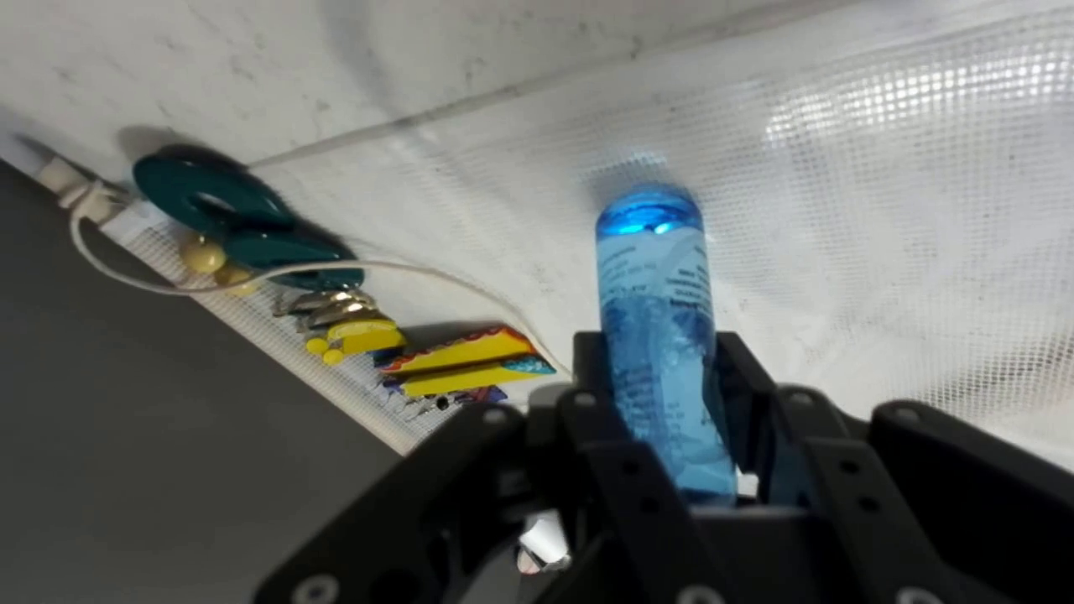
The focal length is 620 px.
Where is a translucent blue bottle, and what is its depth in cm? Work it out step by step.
Location: (653, 268)
Opposite edges: (607, 354), (715, 339)
Size in pixels = √((715 - 607)² + (354 - 339)²) = 109 px
Real size ≈ 2.7 cm
Distance from the camera = focal length · real size / size in pixels = 620 · 2.7 / 109 = 15.4 cm
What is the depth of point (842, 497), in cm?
9.0
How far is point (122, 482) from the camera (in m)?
0.319
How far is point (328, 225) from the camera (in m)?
0.233
